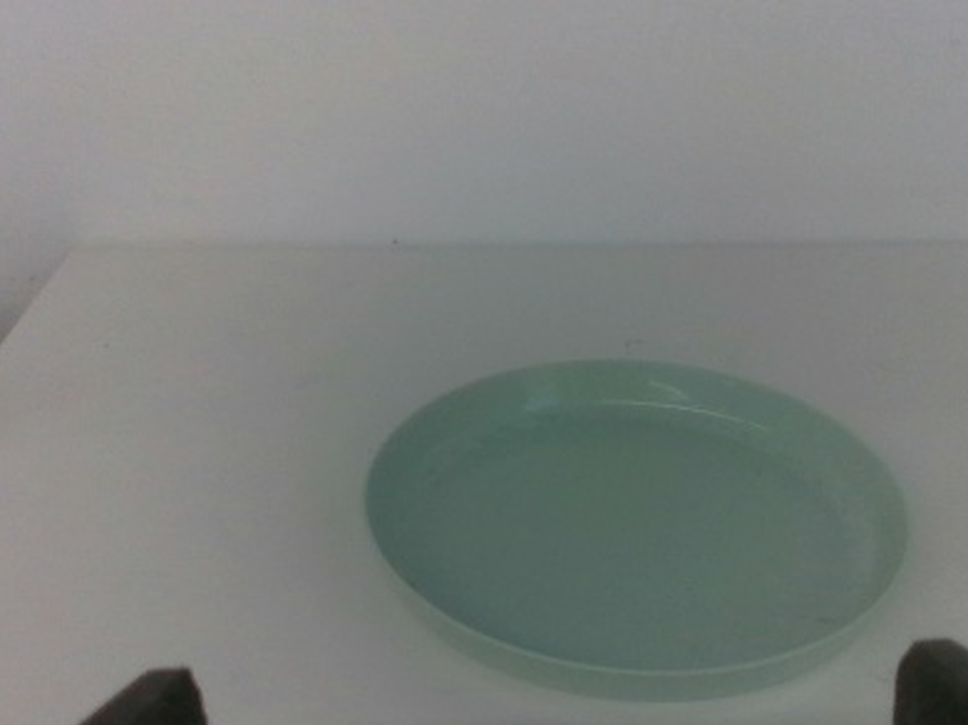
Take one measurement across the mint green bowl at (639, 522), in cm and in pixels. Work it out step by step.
Actual span ~ 18.4 cm
Edge pixels: (369, 512), (902, 548)
Span in pixels = sqrt((902 - 369)**2 + (548 - 512)**2) = 534 px
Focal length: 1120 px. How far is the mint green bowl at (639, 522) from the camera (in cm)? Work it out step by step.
Depth = focal length * actual span / span in pixels = 1120 * 18.4 / 534 = 38.6 cm
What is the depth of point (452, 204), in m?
0.624
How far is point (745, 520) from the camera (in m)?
0.410
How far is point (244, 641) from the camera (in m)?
0.352
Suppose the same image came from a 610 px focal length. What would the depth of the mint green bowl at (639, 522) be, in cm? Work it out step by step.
Depth = focal length * actual span / span in pixels = 610 * 18.4 / 534 = 21.0 cm
